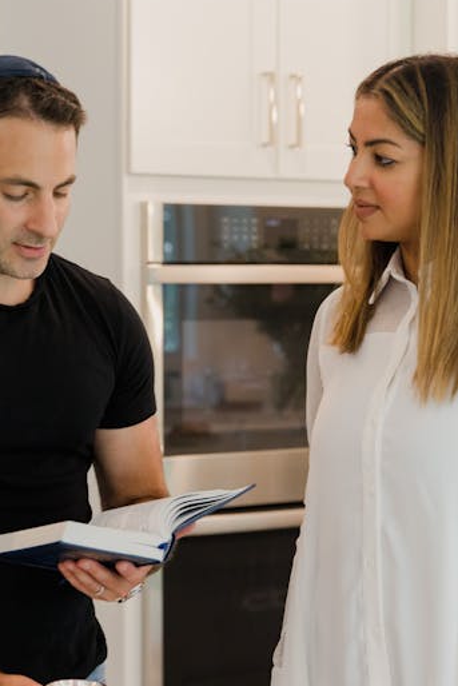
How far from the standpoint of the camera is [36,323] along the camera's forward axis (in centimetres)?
216

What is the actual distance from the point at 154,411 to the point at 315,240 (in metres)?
1.66

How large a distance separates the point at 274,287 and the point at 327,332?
64.3 inches

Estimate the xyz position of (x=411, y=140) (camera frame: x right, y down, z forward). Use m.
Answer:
(0.21, -0.23, 2.13)

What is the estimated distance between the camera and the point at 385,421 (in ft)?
6.70

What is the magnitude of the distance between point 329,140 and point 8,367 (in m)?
1.96

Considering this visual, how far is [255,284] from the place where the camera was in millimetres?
3824

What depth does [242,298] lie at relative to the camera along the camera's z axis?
3.81m

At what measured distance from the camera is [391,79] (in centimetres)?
216

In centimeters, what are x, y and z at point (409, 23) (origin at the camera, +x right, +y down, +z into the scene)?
(40, -71, 412)

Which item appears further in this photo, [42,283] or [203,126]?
[203,126]

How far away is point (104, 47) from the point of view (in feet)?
12.0

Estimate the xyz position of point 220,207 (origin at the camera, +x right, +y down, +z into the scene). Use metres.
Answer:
(-0.02, -0.28, 3.76)

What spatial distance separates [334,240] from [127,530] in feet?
6.93

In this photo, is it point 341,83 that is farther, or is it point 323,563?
point 341,83

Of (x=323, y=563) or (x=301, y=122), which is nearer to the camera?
(x=323, y=563)

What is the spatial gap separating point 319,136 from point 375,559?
205 centimetres

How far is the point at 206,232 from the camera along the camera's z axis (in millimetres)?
3738

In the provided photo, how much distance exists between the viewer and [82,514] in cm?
223

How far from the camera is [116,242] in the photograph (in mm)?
3650

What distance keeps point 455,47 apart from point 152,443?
2.04 meters
